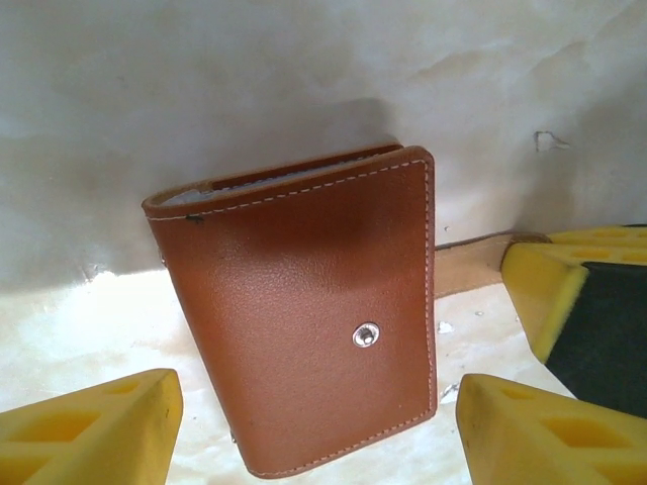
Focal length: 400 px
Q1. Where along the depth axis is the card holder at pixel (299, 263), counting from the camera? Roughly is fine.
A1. 0.10 m

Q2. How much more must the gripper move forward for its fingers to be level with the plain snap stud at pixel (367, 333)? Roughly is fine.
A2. 0.03 m

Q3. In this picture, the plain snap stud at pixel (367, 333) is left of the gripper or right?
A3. Right

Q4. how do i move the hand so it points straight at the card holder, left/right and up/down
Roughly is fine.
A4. Left 0.01 m, up 0.02 m

